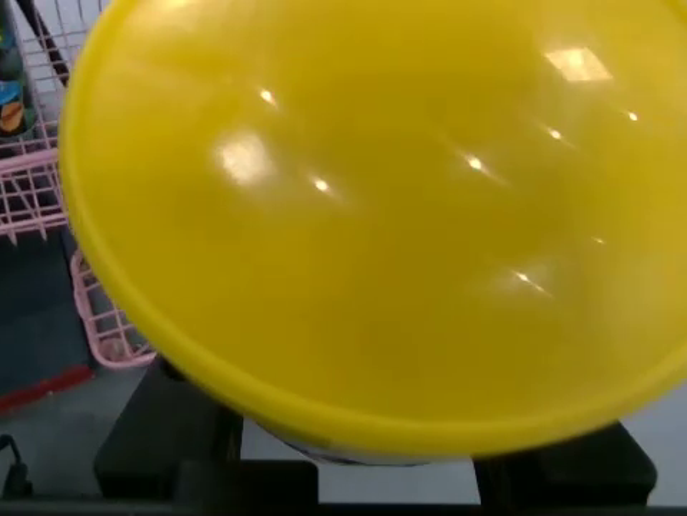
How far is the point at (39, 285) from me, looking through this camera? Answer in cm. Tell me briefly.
Estimated at 89.4cm.
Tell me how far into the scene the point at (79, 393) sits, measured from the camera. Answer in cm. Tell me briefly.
Around 93.6cm.
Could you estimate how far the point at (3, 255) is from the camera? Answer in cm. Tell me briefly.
Roughly 89.4cm from the viewpoint.
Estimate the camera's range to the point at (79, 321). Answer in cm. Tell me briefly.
Roughly 88.6cm.
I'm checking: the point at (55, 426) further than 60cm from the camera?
Yes
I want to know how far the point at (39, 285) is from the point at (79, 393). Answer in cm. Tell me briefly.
roughly 23.6cm
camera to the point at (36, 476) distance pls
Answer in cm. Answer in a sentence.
It's about 87.4cm away.
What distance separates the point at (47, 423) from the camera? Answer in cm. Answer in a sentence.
The camera is 90.7cm from the point at (47, 423).
